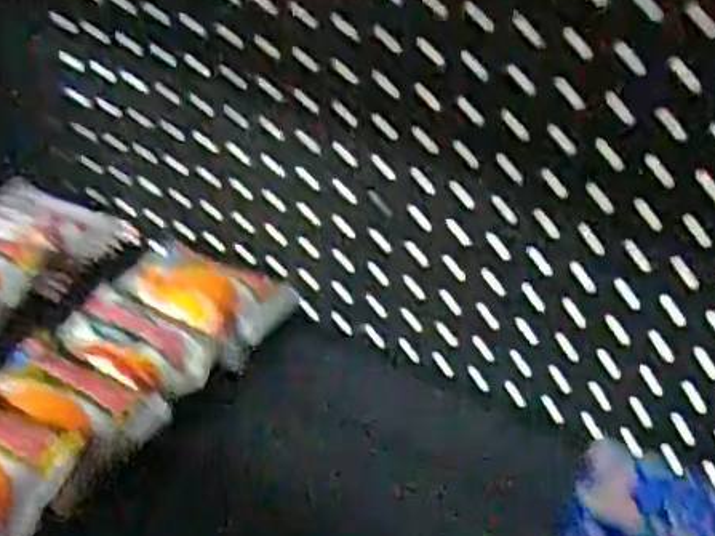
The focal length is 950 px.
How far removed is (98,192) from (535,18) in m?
0.380

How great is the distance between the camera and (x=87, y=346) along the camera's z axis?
58.2 centimetres

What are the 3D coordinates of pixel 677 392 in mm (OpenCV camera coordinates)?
(183, 71, 526)

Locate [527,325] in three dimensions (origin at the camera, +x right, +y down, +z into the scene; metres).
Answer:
(0.102, 0.035, 0.563)

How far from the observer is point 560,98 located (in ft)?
1.567

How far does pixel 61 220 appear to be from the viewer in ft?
2.253

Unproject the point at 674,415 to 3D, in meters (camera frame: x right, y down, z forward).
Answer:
(0.183, 0.085, 0.532)

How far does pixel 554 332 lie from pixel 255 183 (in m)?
0.213

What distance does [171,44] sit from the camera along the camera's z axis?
23.56 inches

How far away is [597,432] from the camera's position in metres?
0.568

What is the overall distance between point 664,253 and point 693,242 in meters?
0.017

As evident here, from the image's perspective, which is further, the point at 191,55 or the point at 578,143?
the point at 191,55

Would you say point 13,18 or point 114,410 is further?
point 13,18

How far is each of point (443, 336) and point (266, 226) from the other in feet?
0.452

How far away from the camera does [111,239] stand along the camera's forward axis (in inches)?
27.37

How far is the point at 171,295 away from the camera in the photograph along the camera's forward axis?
0.627m

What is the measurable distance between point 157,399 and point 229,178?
6.34 inches

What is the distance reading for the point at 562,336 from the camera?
555mm

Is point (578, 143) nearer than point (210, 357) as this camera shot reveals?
Yes

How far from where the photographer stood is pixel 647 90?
0.441m

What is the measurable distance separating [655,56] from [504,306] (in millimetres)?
186
